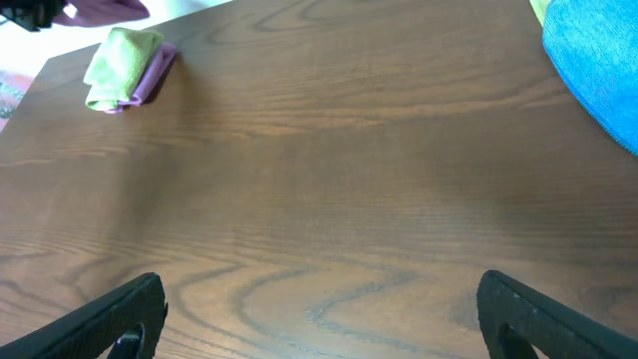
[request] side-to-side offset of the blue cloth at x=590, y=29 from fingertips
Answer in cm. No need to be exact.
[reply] right 28 centimeters
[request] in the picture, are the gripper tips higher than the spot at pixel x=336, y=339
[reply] yes
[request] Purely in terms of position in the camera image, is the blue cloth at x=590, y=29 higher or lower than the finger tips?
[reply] higher
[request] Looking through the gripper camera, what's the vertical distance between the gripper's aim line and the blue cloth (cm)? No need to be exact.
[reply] up 7 centimeters
